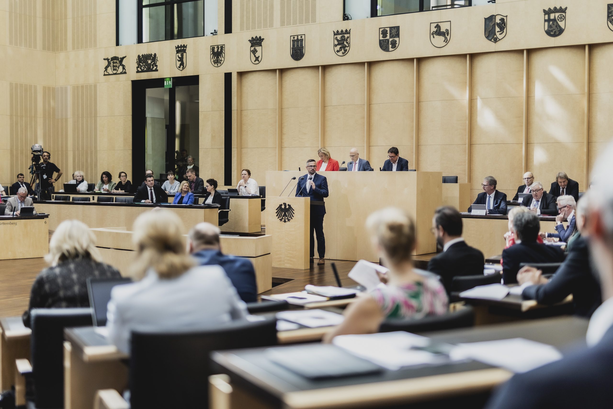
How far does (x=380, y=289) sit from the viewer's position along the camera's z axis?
2395mm

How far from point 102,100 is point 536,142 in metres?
10.8

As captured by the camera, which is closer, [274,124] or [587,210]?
[587,210]

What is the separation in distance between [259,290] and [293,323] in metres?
4.66

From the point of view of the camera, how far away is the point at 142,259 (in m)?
2.34

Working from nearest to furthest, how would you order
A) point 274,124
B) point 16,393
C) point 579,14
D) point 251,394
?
point 251,394
point 16,393
point 579,14
point 274,124

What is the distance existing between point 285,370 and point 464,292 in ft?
7.12

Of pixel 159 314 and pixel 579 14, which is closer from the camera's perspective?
pixel 159 314

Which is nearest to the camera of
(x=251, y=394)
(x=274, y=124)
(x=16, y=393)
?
(x=251, y=394)

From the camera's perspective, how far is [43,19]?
55.1 ft

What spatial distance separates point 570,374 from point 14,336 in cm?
321

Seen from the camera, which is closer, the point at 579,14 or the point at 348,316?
the point at 348,316

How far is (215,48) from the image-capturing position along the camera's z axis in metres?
14.7

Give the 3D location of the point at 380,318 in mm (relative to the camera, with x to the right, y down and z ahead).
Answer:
(244, 379, 2084)

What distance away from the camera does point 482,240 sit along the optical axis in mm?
8523

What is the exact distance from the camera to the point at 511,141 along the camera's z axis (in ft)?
38.6

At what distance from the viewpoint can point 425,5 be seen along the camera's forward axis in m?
12.4

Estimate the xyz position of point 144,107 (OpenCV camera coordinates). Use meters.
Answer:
(-4.13, -2.47, 16.05)

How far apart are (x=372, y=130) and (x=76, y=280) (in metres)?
10.5

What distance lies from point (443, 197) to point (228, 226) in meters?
4.11

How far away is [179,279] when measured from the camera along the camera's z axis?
2281mm

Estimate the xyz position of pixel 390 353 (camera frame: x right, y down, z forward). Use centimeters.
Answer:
(21, 37, 154)

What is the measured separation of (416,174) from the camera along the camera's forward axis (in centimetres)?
883
